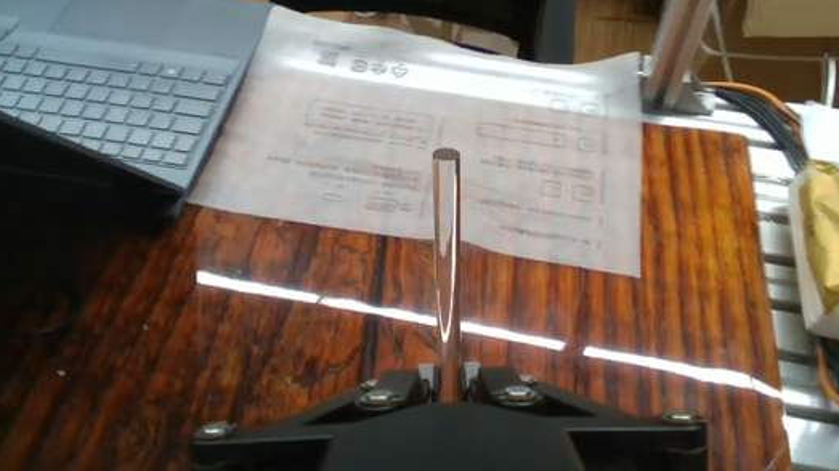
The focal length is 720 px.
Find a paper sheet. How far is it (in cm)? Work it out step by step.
Pixel: (366, 95)
Endpoints: (236, 101), (640, 166)
Size in the image = sqrt((640 - 236)**2 + (166 - 101)**2) = 409 px
Real size ~ 34.5 cm
Depth = focal length * real size / size in the image = 720 * 34.5 / 409 = 60.7 cm
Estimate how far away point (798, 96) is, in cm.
172.3
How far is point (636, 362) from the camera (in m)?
0.485
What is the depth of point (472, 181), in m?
0.577
